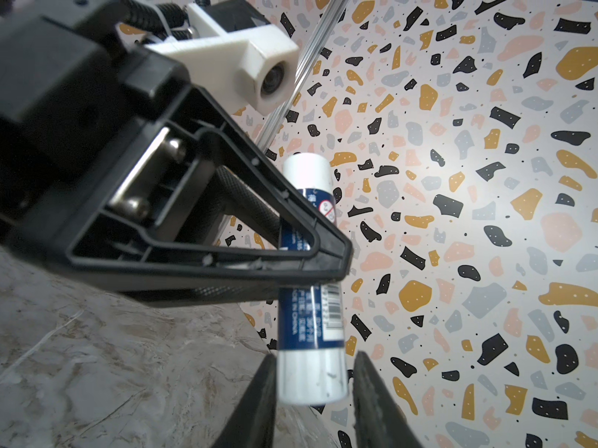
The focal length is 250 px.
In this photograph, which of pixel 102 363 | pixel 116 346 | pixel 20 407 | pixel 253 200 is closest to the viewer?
pixel 253 200

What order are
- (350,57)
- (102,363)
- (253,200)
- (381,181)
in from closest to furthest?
(253,200) → (102,363) → (381,181) → (350,57)

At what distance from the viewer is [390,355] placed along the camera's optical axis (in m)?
0.515

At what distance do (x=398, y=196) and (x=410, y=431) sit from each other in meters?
0.550

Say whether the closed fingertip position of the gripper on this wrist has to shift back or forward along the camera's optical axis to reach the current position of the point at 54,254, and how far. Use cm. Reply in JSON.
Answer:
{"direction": "back", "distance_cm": 3.2}

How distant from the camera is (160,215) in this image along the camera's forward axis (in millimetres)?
79

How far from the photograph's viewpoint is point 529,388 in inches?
15.26

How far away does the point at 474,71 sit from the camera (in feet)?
1.695

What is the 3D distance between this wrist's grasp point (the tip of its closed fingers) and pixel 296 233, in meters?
0.047

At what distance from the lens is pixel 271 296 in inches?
4.29

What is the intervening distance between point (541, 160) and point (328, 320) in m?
0.574

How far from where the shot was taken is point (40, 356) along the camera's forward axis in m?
0.380

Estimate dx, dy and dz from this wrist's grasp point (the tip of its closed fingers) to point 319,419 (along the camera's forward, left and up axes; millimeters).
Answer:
(477, -43, -365)

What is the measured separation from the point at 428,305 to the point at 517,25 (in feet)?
1.882

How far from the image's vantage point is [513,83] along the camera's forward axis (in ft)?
1.559

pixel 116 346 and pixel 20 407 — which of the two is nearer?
pixel 20 407

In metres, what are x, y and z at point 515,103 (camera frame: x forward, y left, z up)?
(0.468, -0.430, 0.225)

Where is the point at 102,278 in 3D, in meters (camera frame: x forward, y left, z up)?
(0.067, 0.049, -0.013)

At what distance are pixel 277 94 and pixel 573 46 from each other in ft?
2.114

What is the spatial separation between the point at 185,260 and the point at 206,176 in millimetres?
34

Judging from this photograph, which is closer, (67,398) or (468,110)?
(67,398)

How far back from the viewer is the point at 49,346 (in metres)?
0.398

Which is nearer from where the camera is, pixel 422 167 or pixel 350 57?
pixel 422 167

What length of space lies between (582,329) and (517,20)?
56.5 cm

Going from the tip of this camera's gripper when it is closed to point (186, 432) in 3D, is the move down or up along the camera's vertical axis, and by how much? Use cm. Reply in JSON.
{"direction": "down", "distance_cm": 24.5}

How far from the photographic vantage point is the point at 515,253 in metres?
0.427

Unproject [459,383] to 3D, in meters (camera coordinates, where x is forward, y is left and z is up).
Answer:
(0.441, -0.295, -0.272)
